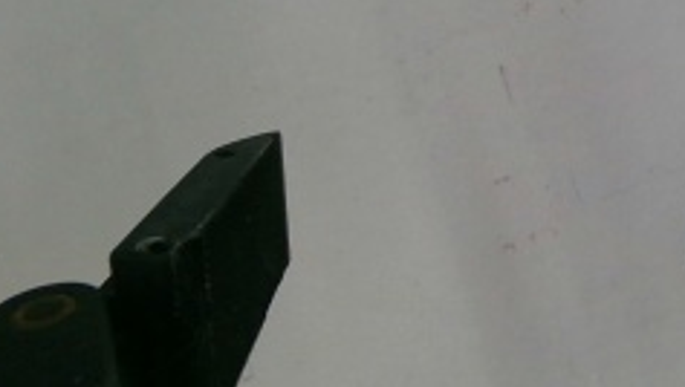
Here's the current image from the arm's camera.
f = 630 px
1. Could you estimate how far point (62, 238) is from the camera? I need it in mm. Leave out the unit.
264
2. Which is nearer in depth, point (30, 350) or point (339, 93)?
point (30, 350)
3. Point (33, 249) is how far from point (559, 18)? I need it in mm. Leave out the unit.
226
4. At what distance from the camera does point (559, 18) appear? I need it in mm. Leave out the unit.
239
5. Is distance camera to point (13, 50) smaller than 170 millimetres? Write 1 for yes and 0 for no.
0
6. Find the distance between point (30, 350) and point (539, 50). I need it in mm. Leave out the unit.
217
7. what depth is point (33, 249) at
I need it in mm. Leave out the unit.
266
